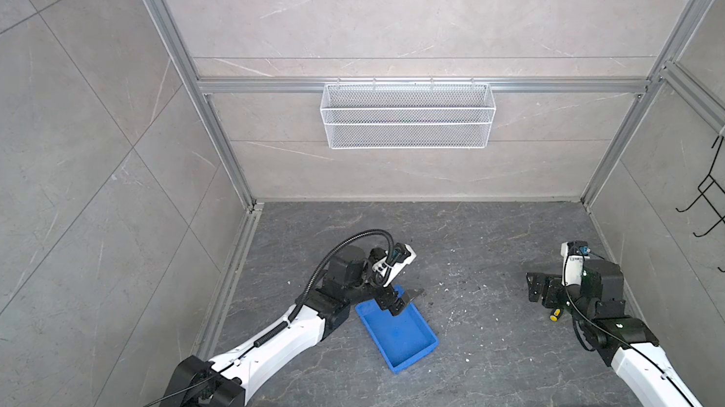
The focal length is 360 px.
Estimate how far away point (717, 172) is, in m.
0.776
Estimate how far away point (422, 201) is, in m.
1.241
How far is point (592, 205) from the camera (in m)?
1.272
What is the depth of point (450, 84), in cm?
91.2
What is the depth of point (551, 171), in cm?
118.7
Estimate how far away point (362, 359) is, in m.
0.885
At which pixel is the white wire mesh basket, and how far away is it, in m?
(349, 121), 0.959 m
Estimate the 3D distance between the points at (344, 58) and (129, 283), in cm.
70.5
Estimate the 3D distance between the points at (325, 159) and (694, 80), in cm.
98.8
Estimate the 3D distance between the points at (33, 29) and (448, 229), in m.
0.991
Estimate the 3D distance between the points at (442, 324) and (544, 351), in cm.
26.3
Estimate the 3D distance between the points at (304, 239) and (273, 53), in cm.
52.8
